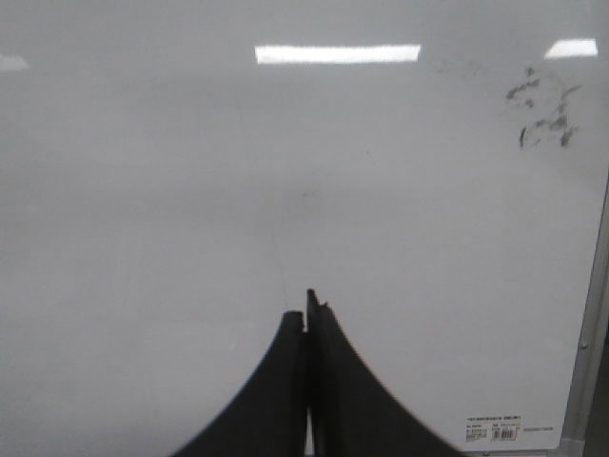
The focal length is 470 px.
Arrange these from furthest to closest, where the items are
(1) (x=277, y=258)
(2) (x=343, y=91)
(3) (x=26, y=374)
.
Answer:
(3) (x=26, y=374)
(1) (x=277, y=258)
(2) (x=343, y=91)

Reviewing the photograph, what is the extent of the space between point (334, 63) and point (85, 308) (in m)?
0.271

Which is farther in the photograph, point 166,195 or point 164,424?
point 164,424

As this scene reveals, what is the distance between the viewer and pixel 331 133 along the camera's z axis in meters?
0.338

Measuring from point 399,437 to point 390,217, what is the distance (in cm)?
29.9

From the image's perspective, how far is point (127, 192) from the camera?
1.148ft

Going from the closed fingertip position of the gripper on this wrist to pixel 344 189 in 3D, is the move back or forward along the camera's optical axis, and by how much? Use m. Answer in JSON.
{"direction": "forward", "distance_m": 0.234}

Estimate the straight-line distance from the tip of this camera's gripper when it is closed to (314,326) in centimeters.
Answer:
1.5

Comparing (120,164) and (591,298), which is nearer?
(120,164)

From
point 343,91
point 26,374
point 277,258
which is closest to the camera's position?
point 343,91

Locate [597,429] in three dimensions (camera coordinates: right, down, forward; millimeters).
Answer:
(262, 188, 417)

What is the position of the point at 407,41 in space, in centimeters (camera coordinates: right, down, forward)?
(7.2, -12.0, 32.1)

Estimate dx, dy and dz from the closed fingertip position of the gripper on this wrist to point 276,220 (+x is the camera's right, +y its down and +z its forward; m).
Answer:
(-0.022, -0.030, 0.240)

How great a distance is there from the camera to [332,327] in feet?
0.333

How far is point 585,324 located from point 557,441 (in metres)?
0.120

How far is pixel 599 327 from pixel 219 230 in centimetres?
31.7

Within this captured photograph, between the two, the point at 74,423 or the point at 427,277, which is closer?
the point at 427,277

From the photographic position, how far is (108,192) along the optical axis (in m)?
0.350

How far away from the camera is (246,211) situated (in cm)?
35.5

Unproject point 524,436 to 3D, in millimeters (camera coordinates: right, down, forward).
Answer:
(198, 195, 421)

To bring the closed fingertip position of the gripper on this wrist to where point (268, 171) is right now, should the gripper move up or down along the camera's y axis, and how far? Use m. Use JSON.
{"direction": "up", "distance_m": 0.066}

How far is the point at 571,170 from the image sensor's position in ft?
1.140

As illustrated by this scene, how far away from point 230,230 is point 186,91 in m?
0.106

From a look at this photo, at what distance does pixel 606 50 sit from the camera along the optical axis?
1.063 feet

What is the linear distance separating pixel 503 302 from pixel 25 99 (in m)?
0.389

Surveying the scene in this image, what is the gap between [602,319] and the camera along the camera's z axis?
38.3 cm

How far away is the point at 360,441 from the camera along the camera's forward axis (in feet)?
0.207
